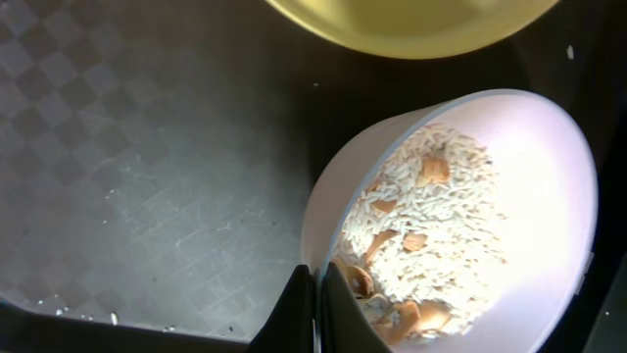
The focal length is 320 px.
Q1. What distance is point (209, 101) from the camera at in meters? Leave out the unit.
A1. 0.14

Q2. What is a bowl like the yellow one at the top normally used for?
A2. It is normally used to hold or serve food.

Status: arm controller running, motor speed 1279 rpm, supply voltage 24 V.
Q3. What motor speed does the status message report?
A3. The status message reports a motor speed of 1279 rpm.

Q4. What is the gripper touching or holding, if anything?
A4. The rim of the white bowl

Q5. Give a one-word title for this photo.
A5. Bowls

